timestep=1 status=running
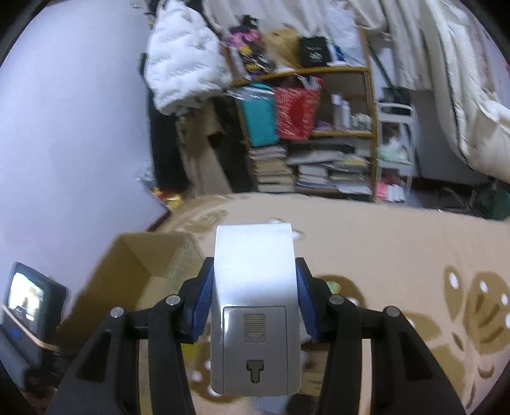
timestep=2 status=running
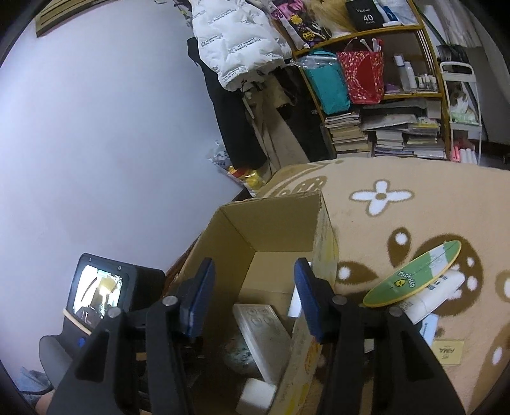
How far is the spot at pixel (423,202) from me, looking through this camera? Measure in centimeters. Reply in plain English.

Along the camera's viewing axis, the spot at pixel (423,202) is 22.4 centimeters out.

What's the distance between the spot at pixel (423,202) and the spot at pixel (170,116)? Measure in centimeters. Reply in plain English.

The 3D distance between the spot at pixel (423,202) and the spot at pixel (170,116) comes to 118.5 centimeters.

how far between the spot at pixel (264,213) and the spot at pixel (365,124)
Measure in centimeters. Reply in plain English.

The vector from the spot at pixel (264,213) to the spot at pixel (365,124) has a length of 91.2 centimeters.

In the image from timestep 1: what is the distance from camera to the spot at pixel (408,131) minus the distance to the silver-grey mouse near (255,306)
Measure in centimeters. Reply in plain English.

Along the depth axis, the spot at pixel (408,131) lies beyond the silver-grey mouse near (255,306) by 70.2 centimeters.

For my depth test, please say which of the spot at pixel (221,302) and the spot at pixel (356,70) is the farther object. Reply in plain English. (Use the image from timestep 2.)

From the camera's viewpoint, the farther of the spot at pixel (221,302) and the spot at pixel (356,70) is the spot at pixel (356,70).

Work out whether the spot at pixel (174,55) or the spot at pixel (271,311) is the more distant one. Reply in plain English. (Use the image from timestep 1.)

Between the spot at pixel (271,311) and the spot at pixel (174,55), the one that lies farther from the camera is the spot at pixel (174,55).

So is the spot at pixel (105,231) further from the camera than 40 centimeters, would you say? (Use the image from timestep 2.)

yes

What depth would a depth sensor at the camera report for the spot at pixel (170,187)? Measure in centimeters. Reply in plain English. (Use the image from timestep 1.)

Measured from the camera, the spot at pixel (170,187) is 102.9 centimeters away.

